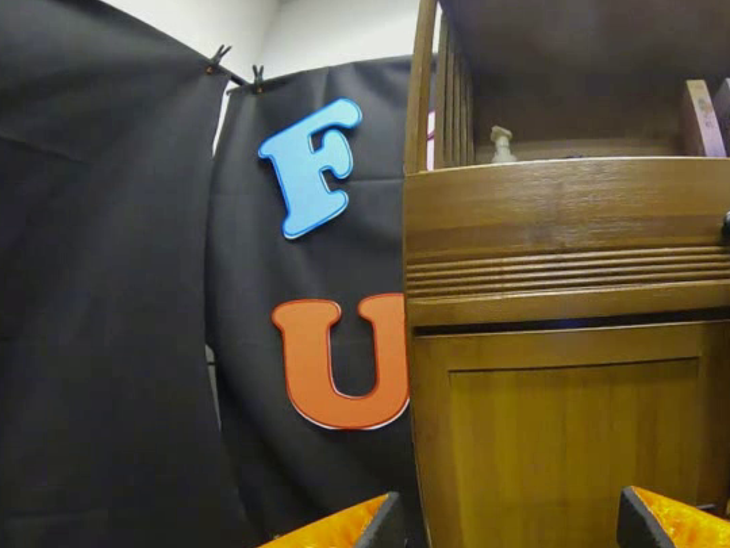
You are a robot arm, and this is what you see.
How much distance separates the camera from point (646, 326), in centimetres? 25.3 centimetres
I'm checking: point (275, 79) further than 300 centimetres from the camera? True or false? false
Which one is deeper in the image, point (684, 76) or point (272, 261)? point (272, 261)
